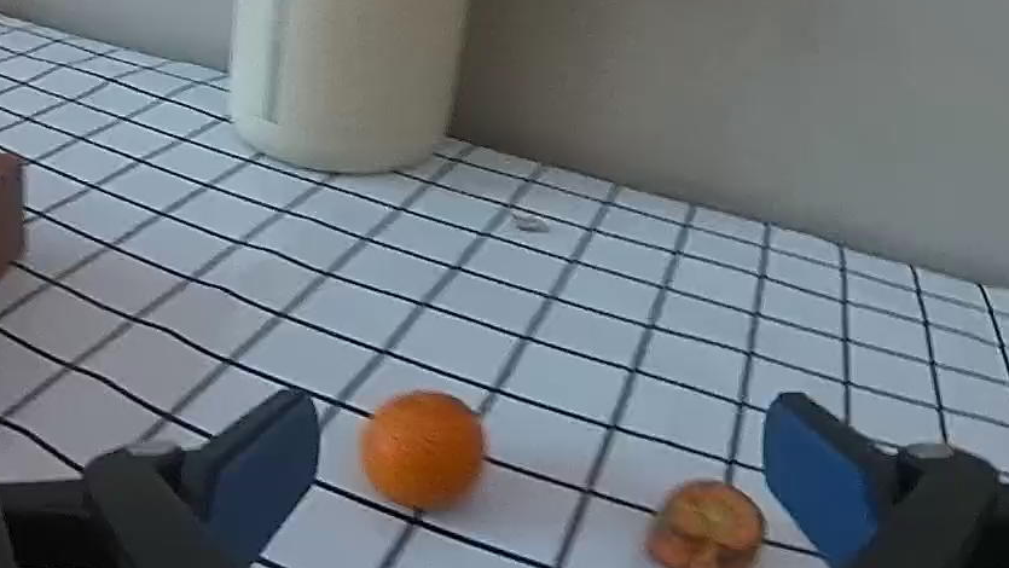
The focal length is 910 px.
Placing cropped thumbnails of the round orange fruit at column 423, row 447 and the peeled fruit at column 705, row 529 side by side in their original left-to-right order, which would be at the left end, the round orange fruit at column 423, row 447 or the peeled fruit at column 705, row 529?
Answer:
The round orange fruit.
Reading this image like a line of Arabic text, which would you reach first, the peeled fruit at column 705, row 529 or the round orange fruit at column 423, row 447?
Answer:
The peeled fruit.
